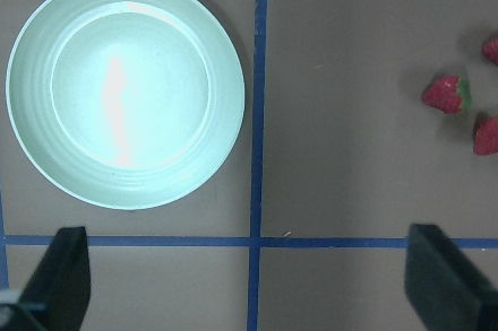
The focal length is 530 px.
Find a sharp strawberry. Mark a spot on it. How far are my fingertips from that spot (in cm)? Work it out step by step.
Where the fingertips would meet: pixel (246, 236), depth ≈ 15.9 cm
Sharp strawberry: pixel (495, 134), depth ≈ 43.3 cm
Forward = object depth − fingertip depth = 43.3 − 15.9 = 27.4 cm
Right of the fingertips ≈ 22.4 cm
Down from the fingertips ≈ -1.6 cm
Distance = √(forward² + right² + down²) = √(27.4² + 22.4² + (-1.6)²) = 35.4 cm
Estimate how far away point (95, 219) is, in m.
0.487
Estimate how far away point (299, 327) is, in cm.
50.7
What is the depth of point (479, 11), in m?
0.438
